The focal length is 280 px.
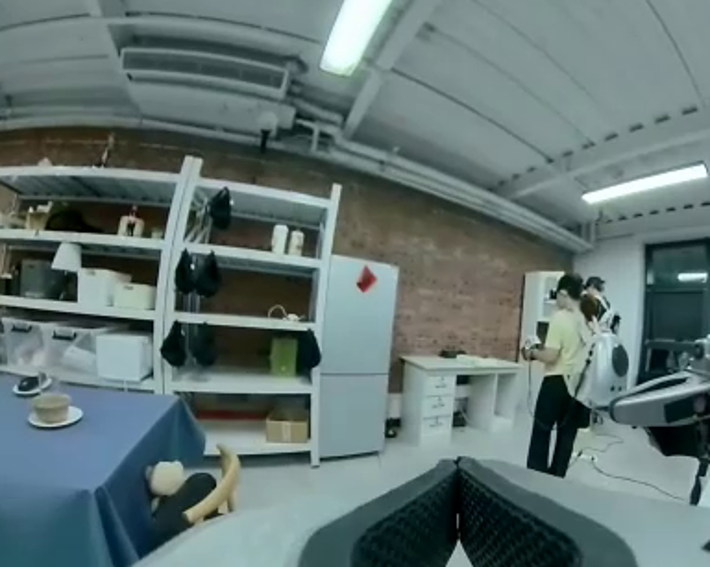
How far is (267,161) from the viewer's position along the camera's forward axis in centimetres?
259.5

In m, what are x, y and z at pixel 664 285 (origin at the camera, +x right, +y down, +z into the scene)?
(4.083, -0.132, 2.299)

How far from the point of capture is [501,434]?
88.70 inches

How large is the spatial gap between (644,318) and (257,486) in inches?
185.83

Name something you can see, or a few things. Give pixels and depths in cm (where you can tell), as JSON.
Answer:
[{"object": "plate", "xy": [74, 418]}, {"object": "fridge", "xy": [357, 359], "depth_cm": 201.9}]

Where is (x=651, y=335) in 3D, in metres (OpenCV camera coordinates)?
(3.961, 0.607, 2.370)

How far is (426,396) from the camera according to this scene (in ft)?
7.25

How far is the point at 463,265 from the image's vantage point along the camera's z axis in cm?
302.2

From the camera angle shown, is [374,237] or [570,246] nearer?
[374,237]

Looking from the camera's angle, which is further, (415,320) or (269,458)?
(415,320)

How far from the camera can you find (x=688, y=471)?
33.45 inches

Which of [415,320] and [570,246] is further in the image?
[570,246]

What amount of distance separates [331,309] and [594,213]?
3707 millimetres

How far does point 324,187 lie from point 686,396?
9.290 feet

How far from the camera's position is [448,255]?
2.98 meters

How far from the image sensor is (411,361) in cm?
248.6

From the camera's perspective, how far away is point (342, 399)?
196.3 cm

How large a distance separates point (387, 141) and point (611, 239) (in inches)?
136.83
